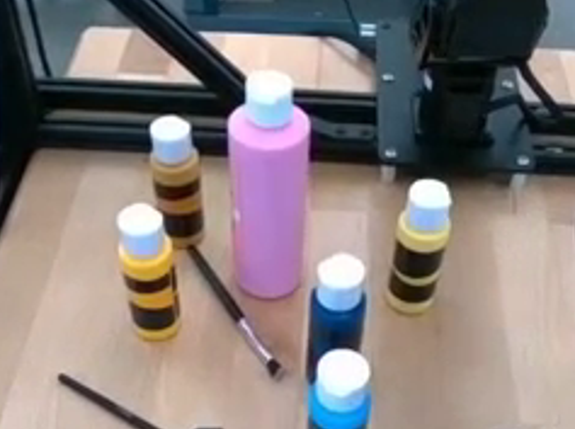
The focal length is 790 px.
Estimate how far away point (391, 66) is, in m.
0.699
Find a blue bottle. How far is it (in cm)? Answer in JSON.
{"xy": [338, 393], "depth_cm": 40.4}
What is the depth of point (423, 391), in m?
0.518
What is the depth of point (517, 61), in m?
0.567
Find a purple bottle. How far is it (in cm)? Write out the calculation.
Location: (270, 122)
Endpoints: (231, 184), (306, 184)
Apparent size = 306 - 231 = 75 px
Real size ≈ 4.7 cm
Depth = focal length × real size / apparent size = 790 × 4.7 / 75 = 49.5 cm
